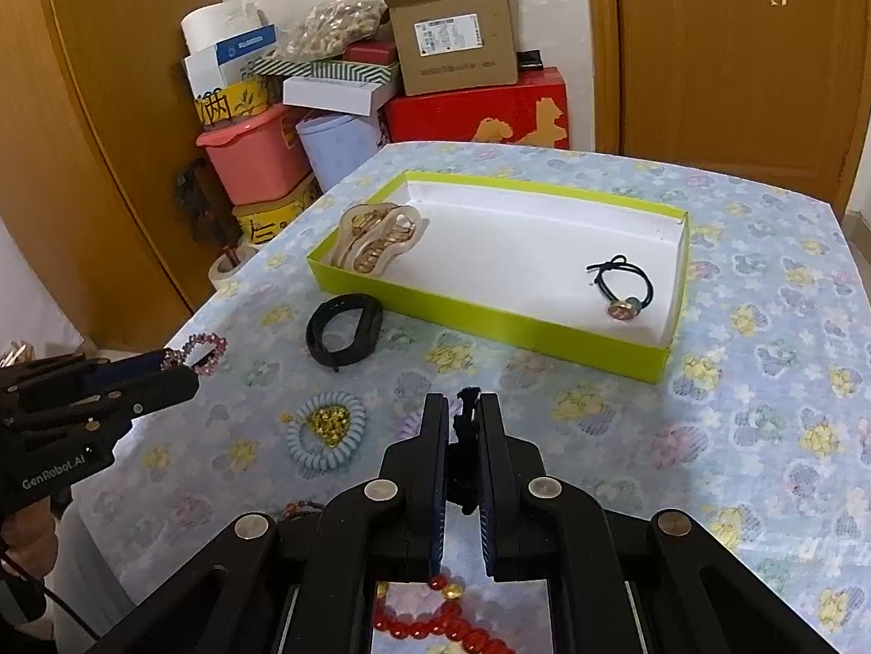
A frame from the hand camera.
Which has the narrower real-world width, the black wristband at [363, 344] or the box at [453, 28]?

The black wristband.

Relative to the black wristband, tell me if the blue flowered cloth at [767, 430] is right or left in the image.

Right.

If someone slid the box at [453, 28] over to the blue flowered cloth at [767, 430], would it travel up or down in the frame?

Down.

